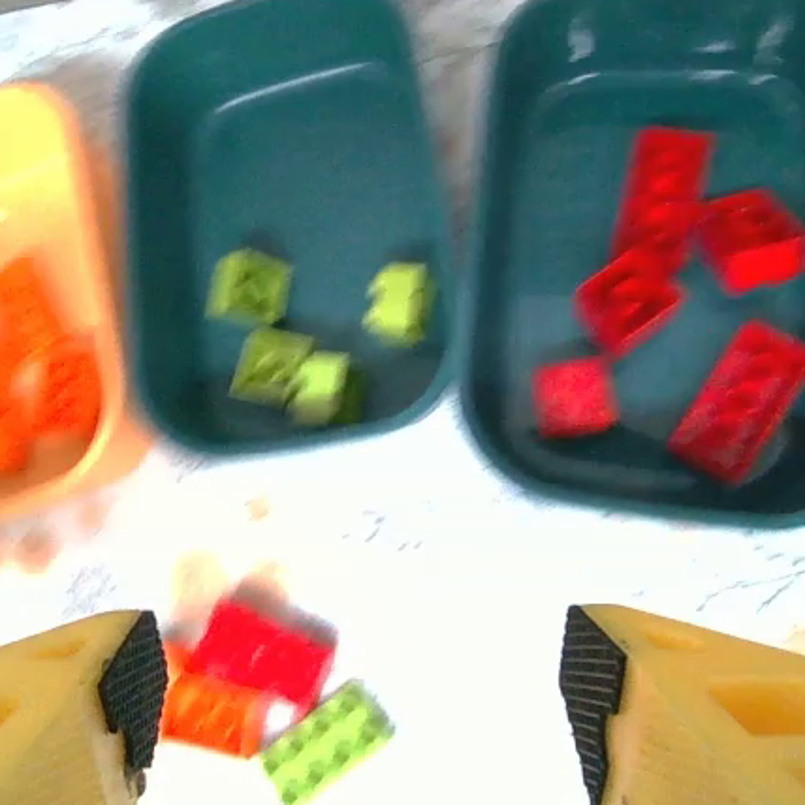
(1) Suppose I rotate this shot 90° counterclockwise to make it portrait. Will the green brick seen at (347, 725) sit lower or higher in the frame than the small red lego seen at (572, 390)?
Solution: lower
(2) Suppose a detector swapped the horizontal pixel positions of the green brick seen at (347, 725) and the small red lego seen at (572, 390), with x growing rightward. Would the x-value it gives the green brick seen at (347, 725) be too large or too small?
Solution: too large
